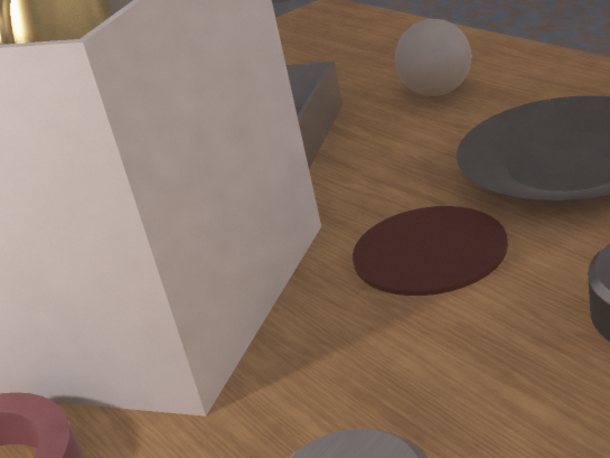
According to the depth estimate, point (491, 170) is 27.3 inches from the camera.
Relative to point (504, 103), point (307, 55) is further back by 7.7 inches.
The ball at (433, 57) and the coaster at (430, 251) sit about 9.5 inches from each other.
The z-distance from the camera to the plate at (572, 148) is 28.0 inches.
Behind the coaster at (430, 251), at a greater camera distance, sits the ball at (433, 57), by 7.0 inches.
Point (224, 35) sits 21.8 inches from the camera.
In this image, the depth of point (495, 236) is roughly 24.8 inches.
